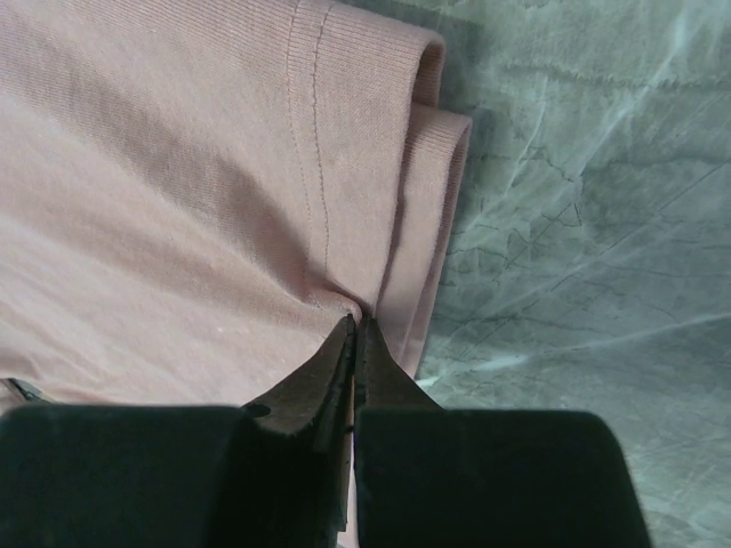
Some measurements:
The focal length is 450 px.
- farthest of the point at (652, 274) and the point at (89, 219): The point at (89, 219).
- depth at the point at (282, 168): 4.8 inches.
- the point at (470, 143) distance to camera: 4.0 inches.
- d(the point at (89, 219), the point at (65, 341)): 6.2 inches.
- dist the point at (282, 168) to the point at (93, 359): 10.1 inches.
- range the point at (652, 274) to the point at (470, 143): 2.1 inches.
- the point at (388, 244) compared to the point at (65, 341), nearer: The point at (388, 244).
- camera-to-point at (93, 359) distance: 11.7 inches.
